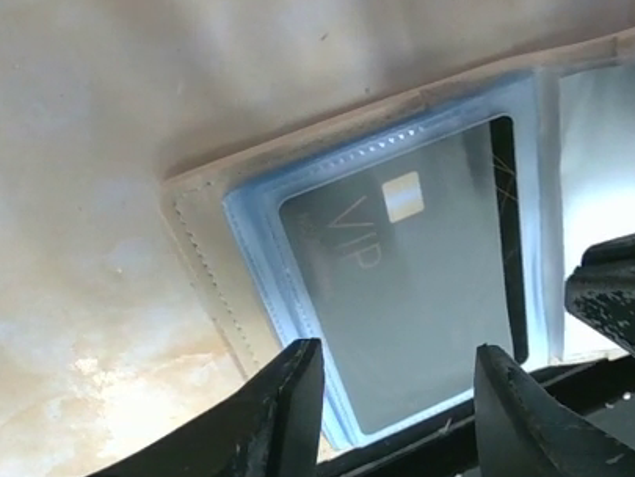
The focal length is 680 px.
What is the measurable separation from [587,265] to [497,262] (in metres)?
0.035

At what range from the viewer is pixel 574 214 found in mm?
169

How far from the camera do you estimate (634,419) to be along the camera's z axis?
0.241 metres

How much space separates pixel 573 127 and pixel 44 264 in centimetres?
12.1

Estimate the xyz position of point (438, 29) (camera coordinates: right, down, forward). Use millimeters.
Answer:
(25, -42, 137)

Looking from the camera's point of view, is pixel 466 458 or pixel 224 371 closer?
pixel 224 371

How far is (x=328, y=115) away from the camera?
14.3cm

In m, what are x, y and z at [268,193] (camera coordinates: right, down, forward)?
(-0.010, -0.009, 0.147)

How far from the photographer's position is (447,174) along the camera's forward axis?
154 mm

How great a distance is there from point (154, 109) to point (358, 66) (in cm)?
4.0

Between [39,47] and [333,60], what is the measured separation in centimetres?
5.2

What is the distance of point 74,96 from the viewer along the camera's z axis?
130 mm

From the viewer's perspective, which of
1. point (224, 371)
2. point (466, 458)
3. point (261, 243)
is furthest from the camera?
point (466, 458)

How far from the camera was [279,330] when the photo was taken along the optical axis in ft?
0.559

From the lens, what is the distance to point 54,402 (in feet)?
0.559

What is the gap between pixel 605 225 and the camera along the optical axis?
17.1 cm

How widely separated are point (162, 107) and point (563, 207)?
98 millimetres

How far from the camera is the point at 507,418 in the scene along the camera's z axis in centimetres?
9.7

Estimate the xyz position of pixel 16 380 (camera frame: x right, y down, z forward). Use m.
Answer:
(-0.069, 0.033, 0.164)

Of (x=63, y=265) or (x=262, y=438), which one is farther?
(x=63, y=265)

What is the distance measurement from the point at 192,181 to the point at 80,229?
0.025 metres

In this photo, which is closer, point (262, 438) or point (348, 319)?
point (262, 438)

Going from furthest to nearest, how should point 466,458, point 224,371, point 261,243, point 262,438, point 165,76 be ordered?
1. point 466,458
2. point 224,371
3. point 261,243
4. point 165,76
5. point 262,438
